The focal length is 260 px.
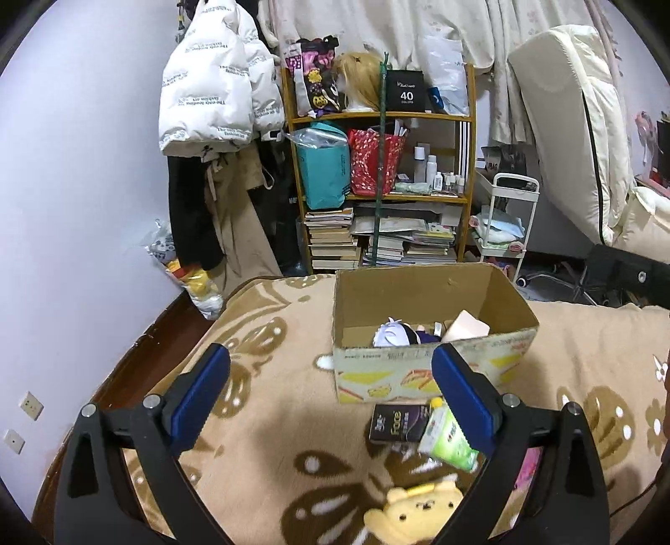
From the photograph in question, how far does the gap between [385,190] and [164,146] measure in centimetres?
76.7

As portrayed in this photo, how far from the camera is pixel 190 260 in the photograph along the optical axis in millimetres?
910

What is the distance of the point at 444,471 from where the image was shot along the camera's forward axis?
0.204 meters

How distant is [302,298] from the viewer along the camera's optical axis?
0.490m

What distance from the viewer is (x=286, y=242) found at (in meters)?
1.169

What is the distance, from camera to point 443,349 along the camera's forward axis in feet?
0.328

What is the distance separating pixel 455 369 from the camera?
86mm

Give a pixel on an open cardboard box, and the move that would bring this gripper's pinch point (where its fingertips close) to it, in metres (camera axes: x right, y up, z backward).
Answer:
(423, 373), offset (0.102, -0.076, -0.126)

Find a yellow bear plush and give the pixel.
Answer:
(413, 514)

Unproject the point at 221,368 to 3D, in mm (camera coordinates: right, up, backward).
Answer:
(-45, -39, -95)

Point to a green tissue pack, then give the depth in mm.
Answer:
(448,436), 196 mm

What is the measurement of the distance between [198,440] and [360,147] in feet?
3.145

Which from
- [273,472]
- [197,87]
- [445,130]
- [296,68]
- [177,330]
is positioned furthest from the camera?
[177,330]

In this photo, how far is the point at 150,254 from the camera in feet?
2.999

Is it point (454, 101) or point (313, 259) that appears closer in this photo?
point (454, 101)

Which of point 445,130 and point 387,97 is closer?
point 387,97

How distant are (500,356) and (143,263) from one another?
119.4 centimetres

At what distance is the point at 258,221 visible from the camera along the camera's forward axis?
3.289 ft

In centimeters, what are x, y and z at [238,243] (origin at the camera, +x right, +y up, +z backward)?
(-38.8, 12.5, -103.6)

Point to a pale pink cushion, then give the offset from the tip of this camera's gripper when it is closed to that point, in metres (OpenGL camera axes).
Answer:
(465, 327), offset (0.173, -0.035, -0.165)

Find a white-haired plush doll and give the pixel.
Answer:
[392,333]

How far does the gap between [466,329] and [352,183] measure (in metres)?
0.790
